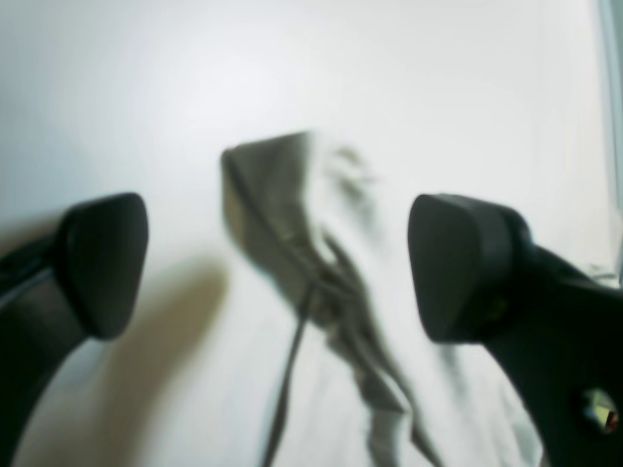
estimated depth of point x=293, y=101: 16.4cm.
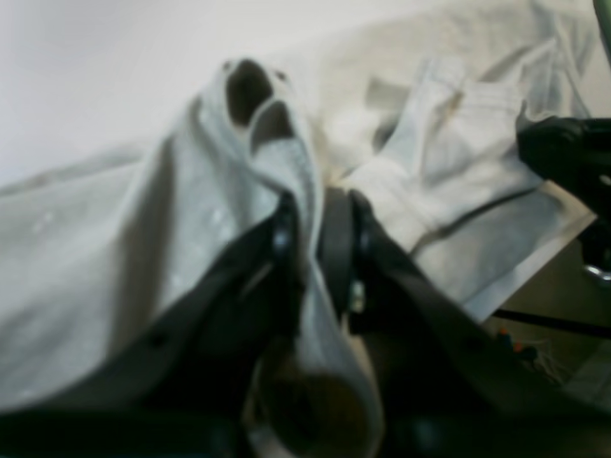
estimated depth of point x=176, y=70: 16.0cm.
